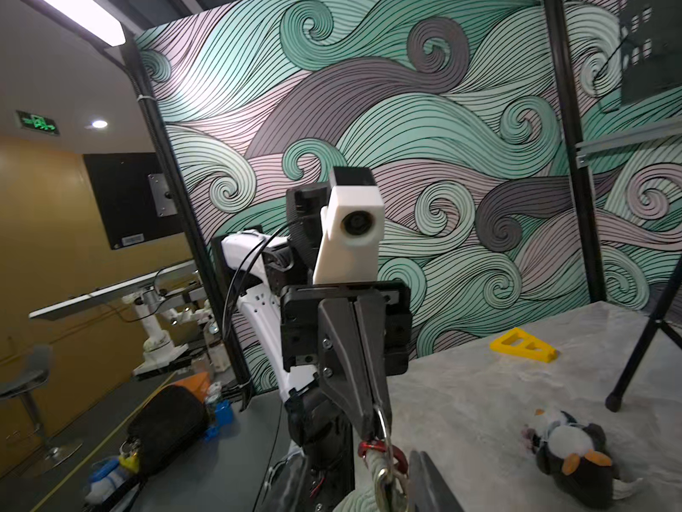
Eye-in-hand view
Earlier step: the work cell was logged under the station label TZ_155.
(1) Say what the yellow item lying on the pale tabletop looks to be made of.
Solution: Hard plastic, by the look of it
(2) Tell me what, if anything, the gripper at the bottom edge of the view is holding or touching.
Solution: There is a metal clip with a red ring and a pale cord between its jaws, and it seems to be holding or touching it.
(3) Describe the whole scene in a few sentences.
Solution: A robot arm with dark gripper jaws faces the camera beside a pale grey table, in front of a backdrop patterned with green, pink and grey swirls. Soft toys and a yellow item lie on the table to the right. On the left there is another white robot arm, a stool, a black bag on the floor and a lit green sign.
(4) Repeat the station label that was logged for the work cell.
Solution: The station label logged for the work cell was TZ_155.
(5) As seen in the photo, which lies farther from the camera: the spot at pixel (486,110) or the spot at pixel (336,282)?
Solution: the spot at pixel (486,110)
